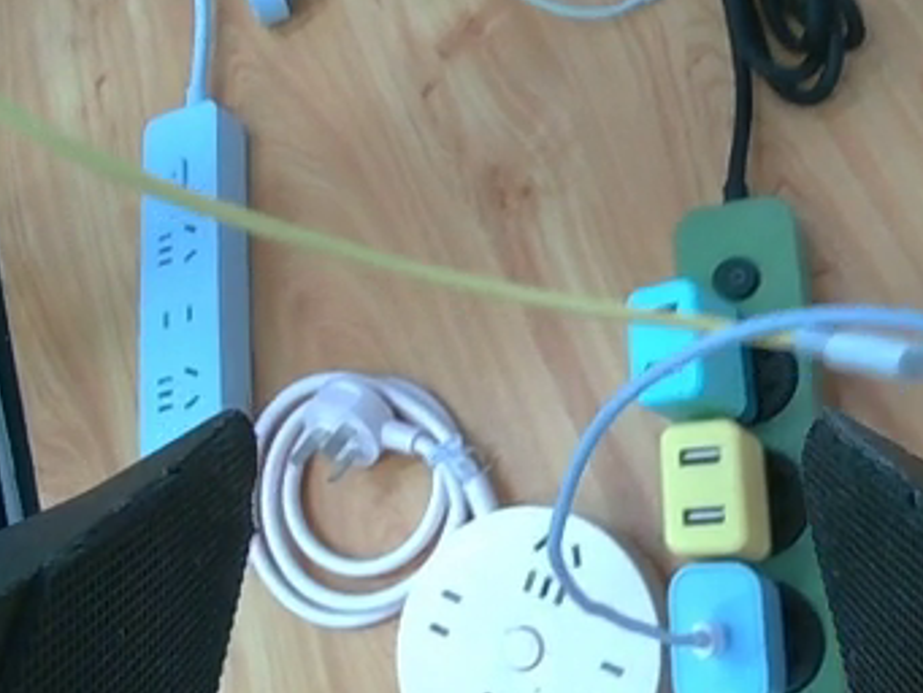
In a Ken Burns effect going from the white power strip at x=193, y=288 to the yellow socket block at x=710, y=458, does the view drift right or left?
1. left 2. right

2. right

After a horizontal mirror of the image, is the yellow socket block at x=710, y=458 found to the right or left of the white power strip?
1. left 2. right

1. left

Should the photographer's focus distance for the white power strip be set nearer or farther compared with that for the yellow socket block at x=710, y=458?
1. nearer 2. farther

2. farther

If this photo were converted to a disparity image with closer points shown lighter, which would be darker, the white power strip or the yellow socket block at x=710, y=458?
1. the white power strip 2. the yellow socket block

1. the white power strip

